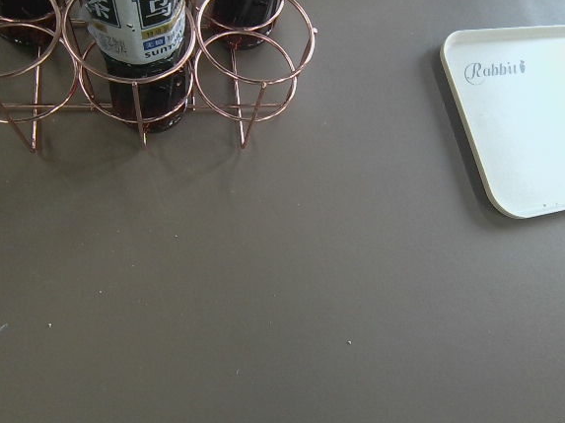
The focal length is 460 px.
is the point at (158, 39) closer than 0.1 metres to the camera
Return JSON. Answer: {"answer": false}
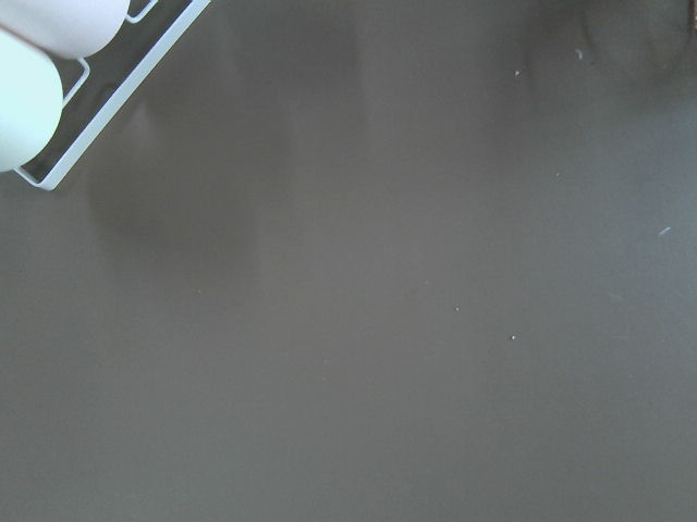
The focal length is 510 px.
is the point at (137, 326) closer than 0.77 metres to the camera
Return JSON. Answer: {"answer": true}
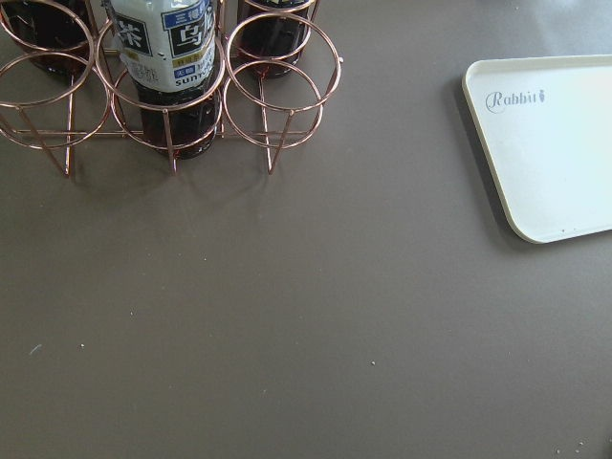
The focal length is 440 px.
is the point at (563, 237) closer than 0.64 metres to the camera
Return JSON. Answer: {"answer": true}
